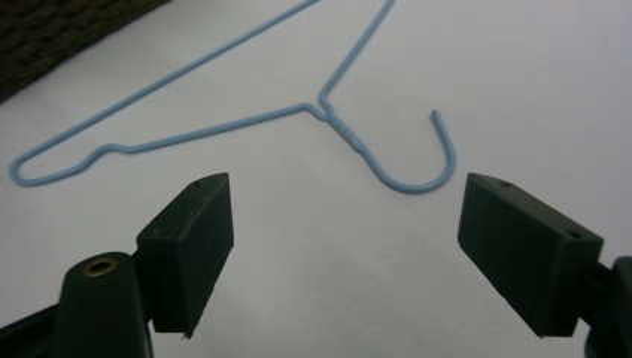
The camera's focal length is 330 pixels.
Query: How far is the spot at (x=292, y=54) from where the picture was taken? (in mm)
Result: about 256 millimetres
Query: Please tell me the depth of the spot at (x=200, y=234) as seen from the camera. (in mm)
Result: about 76 millimetres
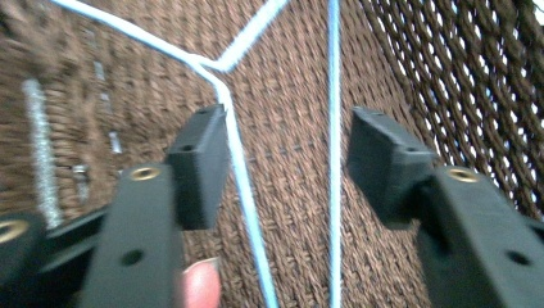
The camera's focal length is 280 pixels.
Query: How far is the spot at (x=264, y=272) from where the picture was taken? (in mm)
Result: about 174 millimetres
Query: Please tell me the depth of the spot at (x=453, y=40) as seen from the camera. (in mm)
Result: about 207 millimetres
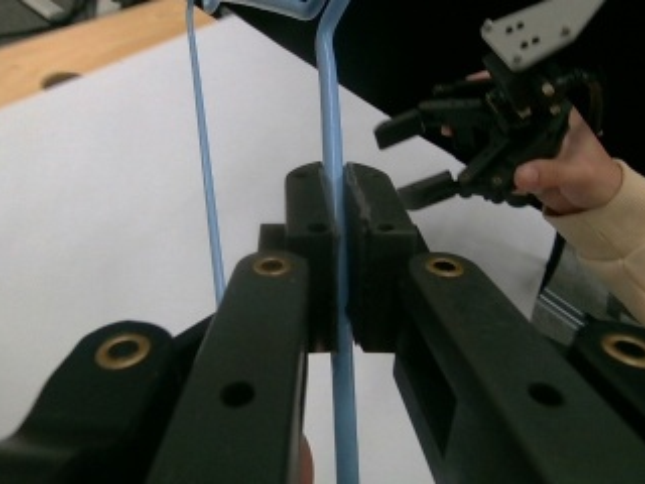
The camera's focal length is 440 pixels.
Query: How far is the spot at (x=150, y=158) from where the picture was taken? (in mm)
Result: about 396 millimetres
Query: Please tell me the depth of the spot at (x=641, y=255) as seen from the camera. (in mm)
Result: about 355 millimetres
